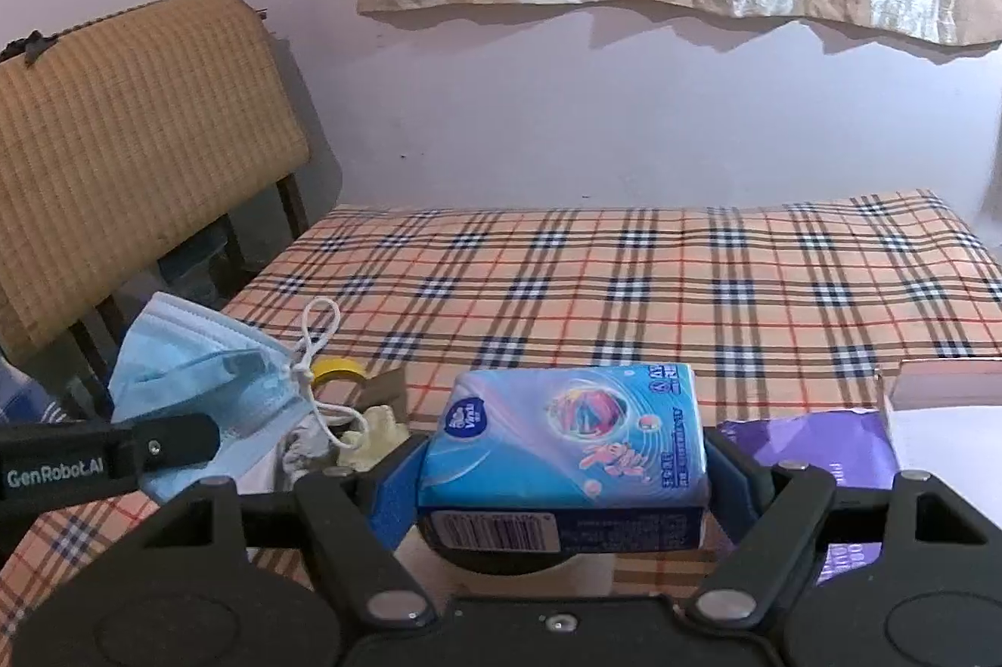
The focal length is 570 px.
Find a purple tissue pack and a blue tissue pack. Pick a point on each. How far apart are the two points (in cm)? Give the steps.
Purple tissue pack: pixel (850, 443), depth ≈ 25.2 cm
Blue tissue pack: pixel (577, 461), depth ≈ 12.0 cm
Offset across the image ≈ 14.6 cm
Depth offset = 25.2 − 12.0 = 13.2 cm
Straight-line distance = √(offset across the image² + depth offset²) = √(14.6² + 13.2²) = 19.7 cm
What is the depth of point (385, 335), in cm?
51.5
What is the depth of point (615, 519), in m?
0.11
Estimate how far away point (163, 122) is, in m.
0.77
